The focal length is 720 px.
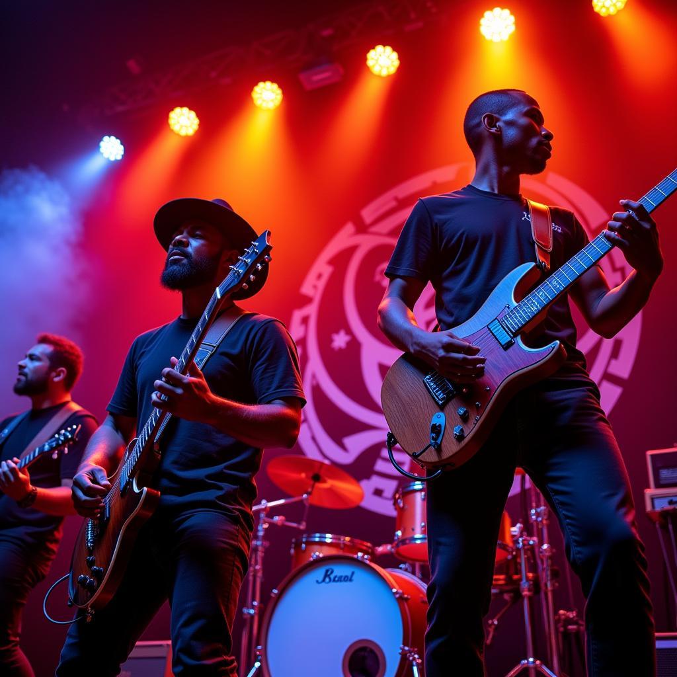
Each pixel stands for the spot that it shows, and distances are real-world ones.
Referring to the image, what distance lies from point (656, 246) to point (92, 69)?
7265mm

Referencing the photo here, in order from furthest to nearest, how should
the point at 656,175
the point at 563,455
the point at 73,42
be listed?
the point at 73,42 > the point at 656,175 > the point at 563,455

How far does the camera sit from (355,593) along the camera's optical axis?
4664 millimetres

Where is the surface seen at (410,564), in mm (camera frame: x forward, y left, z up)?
(5641, -568, -1778)

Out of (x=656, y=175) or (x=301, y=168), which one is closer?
(x=656, y=175)

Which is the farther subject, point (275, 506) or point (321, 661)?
point (275, 506)

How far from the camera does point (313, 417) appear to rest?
6.46 metres

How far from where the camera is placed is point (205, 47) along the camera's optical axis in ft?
25.8

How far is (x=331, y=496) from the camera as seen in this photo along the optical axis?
5.68m

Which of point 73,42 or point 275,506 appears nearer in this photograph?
point 275,506

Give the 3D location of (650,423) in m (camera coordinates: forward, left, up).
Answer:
(5.35, -2.33, -0.63)

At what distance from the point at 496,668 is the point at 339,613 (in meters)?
1.36

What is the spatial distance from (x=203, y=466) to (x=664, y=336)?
4.23 m

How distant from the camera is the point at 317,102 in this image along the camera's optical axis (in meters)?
7.73

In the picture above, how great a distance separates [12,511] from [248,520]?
2568 mm

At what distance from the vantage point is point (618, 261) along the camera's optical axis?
5.77m

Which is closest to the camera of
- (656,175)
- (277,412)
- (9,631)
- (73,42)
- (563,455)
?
(563,455)

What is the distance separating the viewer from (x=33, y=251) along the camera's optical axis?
24.6 ft

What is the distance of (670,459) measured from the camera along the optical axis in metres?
4.62

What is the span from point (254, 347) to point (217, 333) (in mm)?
179

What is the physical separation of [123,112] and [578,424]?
25.2 feet

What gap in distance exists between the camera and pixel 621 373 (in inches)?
217

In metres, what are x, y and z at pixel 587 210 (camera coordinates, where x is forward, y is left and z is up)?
(6.07, -2.10, 1.08)
